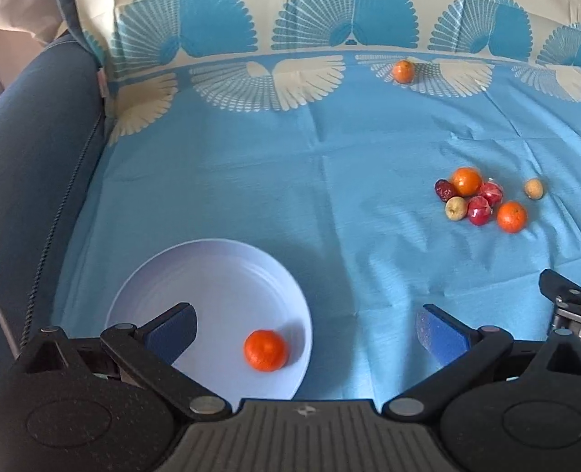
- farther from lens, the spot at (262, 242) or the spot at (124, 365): the spot at (262, 242)
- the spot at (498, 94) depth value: 482 mm
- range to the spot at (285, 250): 357 mm
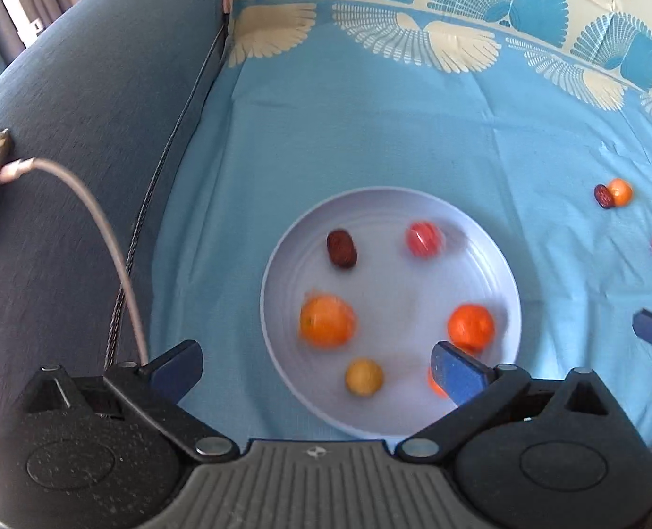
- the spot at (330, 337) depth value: 233 mm
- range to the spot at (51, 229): 156 mm
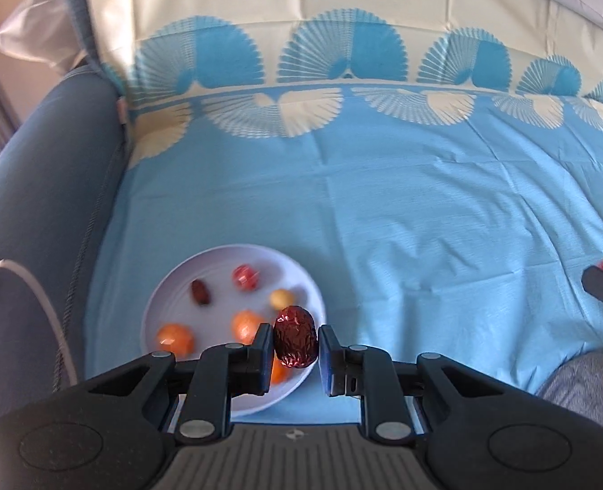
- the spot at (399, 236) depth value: 426 mm
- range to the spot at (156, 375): 80 mm
